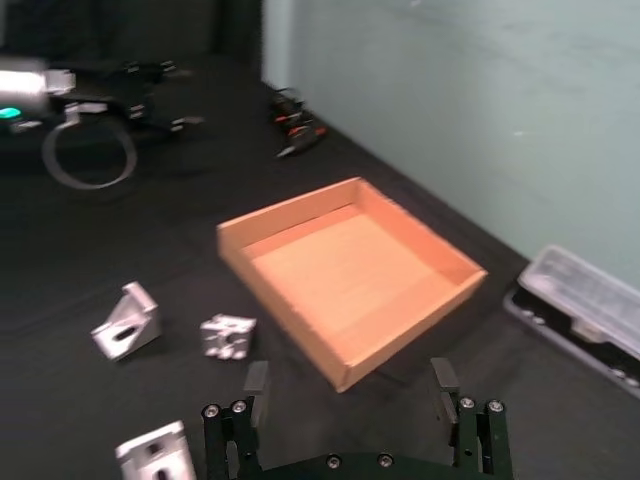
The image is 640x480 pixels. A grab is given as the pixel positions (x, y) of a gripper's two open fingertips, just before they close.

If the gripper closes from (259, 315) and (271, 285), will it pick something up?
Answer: No

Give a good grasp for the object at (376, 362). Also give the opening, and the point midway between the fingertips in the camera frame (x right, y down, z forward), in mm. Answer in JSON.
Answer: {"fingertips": [[405, 319], [431, 342]], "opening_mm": 33, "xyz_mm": [95, 87, 380]}

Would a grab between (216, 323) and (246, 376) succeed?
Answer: Yes

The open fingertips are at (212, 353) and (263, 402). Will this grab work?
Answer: No

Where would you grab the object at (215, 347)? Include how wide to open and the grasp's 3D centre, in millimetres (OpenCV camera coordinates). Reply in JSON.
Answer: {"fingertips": [[185, 344], [265, 348]], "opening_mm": 66, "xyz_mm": [-79, 90, 334]}

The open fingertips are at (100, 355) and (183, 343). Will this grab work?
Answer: No

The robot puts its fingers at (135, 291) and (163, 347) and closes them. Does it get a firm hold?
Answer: Yes

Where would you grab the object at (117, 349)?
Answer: [[110, 309], [144, 350]]

